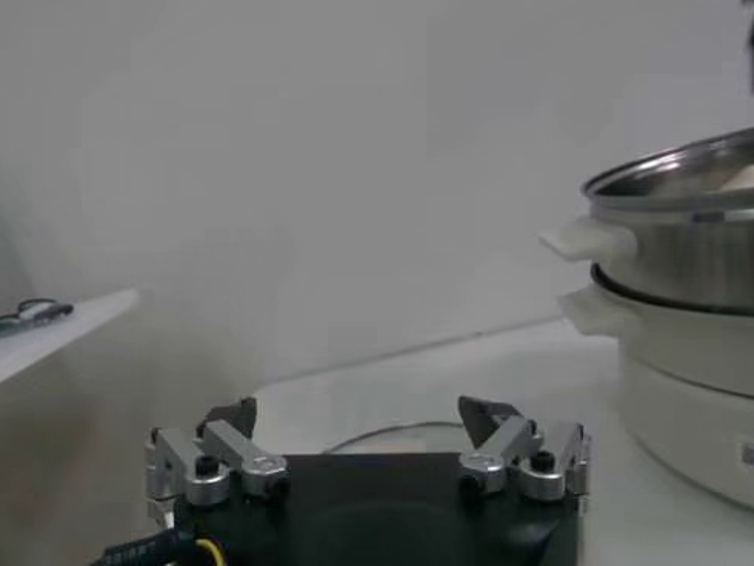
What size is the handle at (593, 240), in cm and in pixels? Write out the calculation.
True size ~ 7.4 cm
Edge pixels: (540, 235), (635, 244)
Apparent size = sqrt((635 - 540)**2 + (244 - 235)**2) = 95 px
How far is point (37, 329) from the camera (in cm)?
55.9
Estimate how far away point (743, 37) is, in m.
0.62
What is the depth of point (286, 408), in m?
0.68
